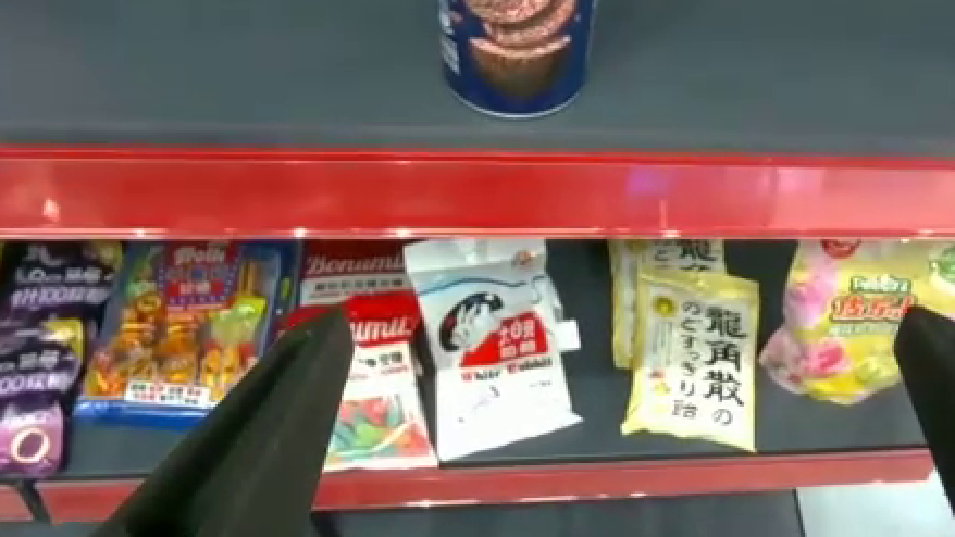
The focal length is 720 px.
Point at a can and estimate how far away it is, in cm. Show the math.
Location: (512, 7)
Edge pixels: (442, 41), (588, 41)
Apparent size = 588 - 442 = 146 px
Real size ≈ 6.1 cm
Distance from the camera = focal length × real size / apparent size = 720 × 6.1 / 146 = 30.1 cm
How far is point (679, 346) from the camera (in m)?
0.73
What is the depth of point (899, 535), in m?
1.14
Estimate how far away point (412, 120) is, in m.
0.32
